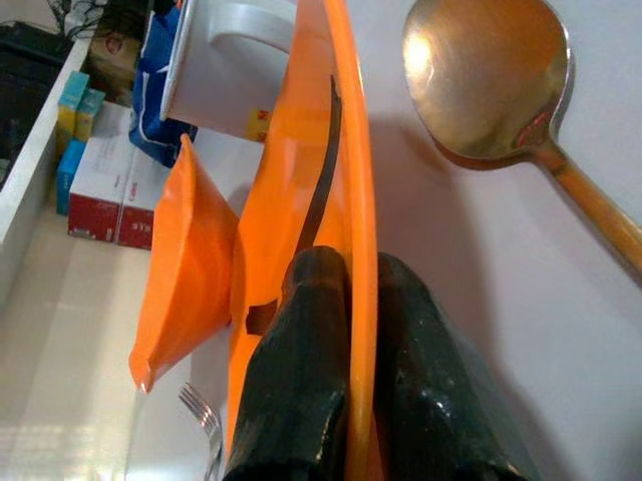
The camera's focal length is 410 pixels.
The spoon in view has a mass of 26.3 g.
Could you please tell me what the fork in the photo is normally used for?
A fork is normally used for picking up food to eat.
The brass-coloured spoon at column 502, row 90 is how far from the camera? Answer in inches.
4.0
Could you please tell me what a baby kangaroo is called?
A joey
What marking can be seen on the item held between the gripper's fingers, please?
Dark strips
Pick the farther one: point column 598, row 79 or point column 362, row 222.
point column 598, row 79
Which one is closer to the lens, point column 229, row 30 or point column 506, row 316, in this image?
point column 506, row 316
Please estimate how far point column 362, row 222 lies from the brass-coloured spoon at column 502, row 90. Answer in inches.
2.5
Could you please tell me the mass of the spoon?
The spoon has a mass of 26.3 g.
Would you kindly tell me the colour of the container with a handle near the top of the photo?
Mostly white
